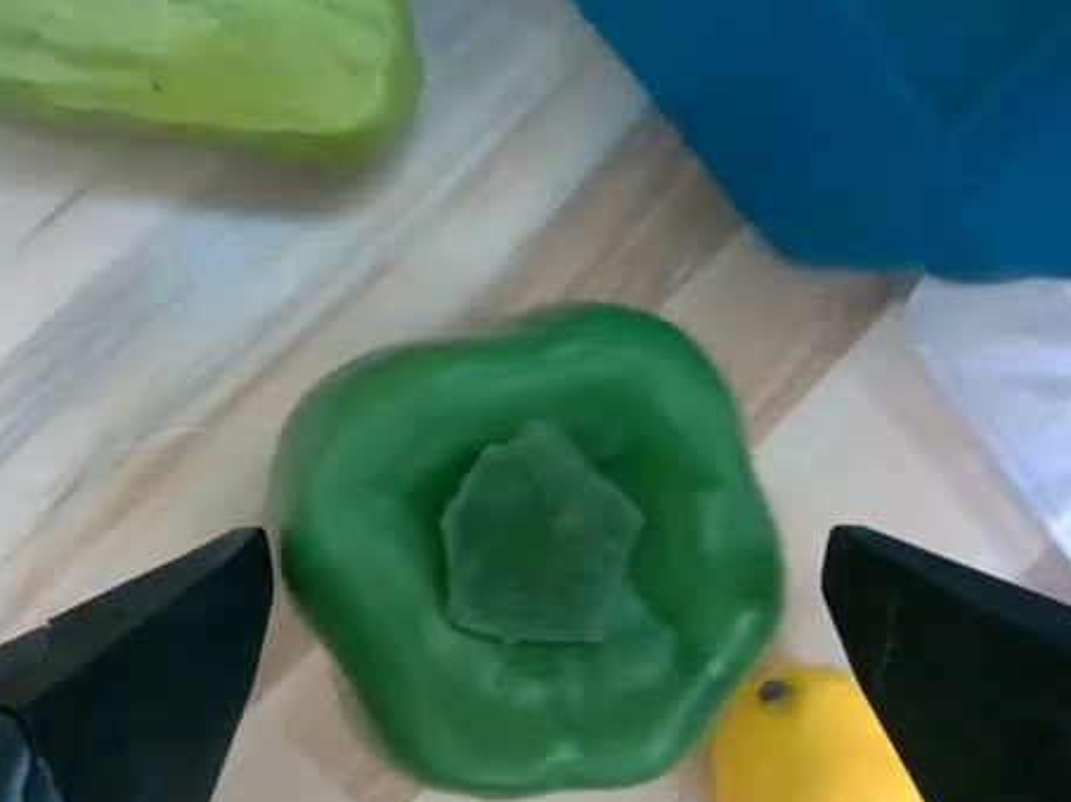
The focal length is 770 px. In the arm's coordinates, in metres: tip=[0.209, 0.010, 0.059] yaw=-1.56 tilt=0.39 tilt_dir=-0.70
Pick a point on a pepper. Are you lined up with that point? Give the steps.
Pepper: pixel (530, 554)
Going straight down, the gripper lands at: (548, 567)
Gap right in the picture ≈ -0.008 m
Gap up in the picture ≈ 0.005 m
Picture right, in the arm's axes = (cos(yaw), sin(yaw)) = (cos(-1.56), sin(-1.56)) = (0.011, -1.000)
Picture up, in the arm's axes = (-sin(yaw), cos(yaw)) = (1.000, 0.011)
Move = gap right × picture right + gap up × picture up = -0.008 × (0.011, -1.000) + 0.005 × (1.000, 0.011) = (0.005, 0.008) m
Goal = tip + move = (0.209, 0.010) + (0.005, 0.008) = (0.214, 0.018) m
Length of the move = √(0.005² + 0.008²) = 0.009 m
Lined up (within 0.02 m)? 0.009 < 0.02, so yes
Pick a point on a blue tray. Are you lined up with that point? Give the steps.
Blue tray: pixel (1008, 162)
Going straight down, the gripper lands at: (548, 567)
Gap right in the picture ≈ 0.132 m
Gap up in the picture ≈ 0.080 m
Picture right, in the arm's axes = (cos(yaw), sin(yaw)) = (cos(-1.56), sin(-1.56)) = (0.011, -1.000)
Picture up, in the arm's axes = (-sin(yaw), cos(yaw)) = (1.000, 0.011)
Move = gap right × picture right + gap up × picture up = 0.132 × (0.011, -1.000) + 0.080 × (1.000, 0.011) = (0.081, -0.131) m
Goal = tip + move = (0.209, 0.010) + (0.081, -0.131) = (0.290, -0.121) m
Length of the move = √(0.081² + (-0.131)²) = 0.154 m
Lined up (within 0.02 m)? 0.154 ≥ 0.02, so no
